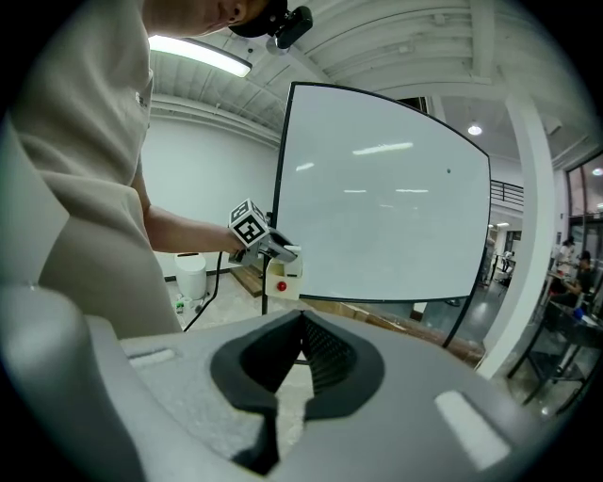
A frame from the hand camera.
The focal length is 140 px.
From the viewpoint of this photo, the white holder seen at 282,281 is 0.4 meters away.
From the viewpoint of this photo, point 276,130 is 2.4 meters away.
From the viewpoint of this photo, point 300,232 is 0.5 meters away.
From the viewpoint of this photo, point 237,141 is 2.1 meters away.
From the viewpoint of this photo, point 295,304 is 1.8 meters away.
